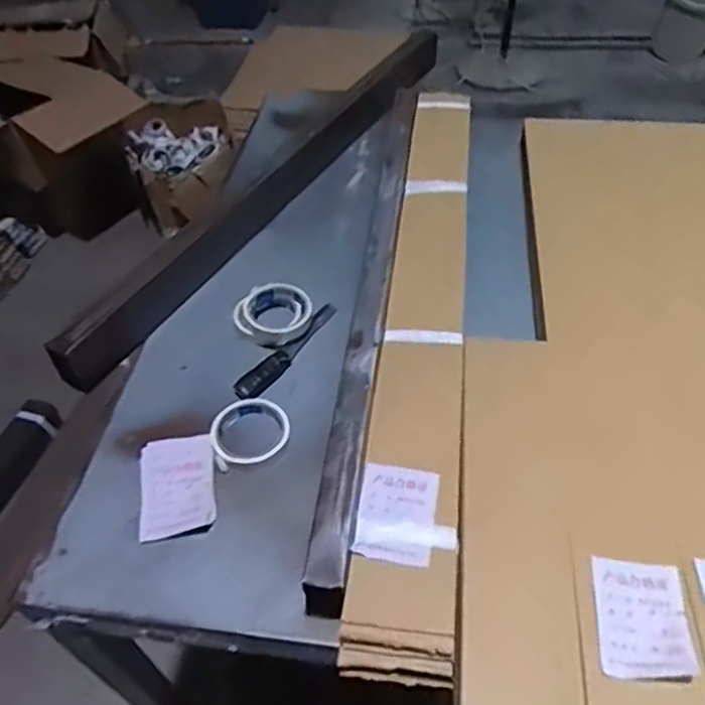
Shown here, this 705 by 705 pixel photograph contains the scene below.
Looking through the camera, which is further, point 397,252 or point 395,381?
point 397,252

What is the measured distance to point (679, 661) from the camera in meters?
0.54

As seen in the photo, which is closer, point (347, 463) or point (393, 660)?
point (393, 660)

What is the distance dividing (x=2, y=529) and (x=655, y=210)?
63.45 inches

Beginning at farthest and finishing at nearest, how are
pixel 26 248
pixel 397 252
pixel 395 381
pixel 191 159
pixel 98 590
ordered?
pixel 191 159 → pixel 26 248 → pixel 397 252 → pixel 395 381 → pixel 98 590

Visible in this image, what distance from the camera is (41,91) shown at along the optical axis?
2.17 m

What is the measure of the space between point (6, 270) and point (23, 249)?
11.9cm

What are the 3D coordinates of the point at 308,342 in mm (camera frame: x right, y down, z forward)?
(-61, -13, 898)

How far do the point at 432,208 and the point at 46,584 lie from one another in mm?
707

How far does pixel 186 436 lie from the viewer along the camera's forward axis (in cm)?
77.6

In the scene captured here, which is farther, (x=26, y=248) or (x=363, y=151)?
(x=26, y=248)

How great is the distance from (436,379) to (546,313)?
7.37 inches

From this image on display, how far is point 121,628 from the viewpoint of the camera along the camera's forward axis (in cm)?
65.0

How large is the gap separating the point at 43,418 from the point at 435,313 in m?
1.30

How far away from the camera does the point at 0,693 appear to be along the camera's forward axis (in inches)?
53.24

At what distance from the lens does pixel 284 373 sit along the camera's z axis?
2.840 feet

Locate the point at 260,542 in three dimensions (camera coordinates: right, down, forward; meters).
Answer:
(-0.096, 0.197, 0.666)

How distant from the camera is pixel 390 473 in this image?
66.9cm

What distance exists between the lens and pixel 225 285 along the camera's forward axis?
1.01m

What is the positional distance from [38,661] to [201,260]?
1011 mm

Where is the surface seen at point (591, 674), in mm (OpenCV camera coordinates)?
(202, 271, 540)

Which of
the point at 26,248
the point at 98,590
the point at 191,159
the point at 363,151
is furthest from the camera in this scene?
the point at 191,159

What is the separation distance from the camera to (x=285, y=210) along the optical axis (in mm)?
1121
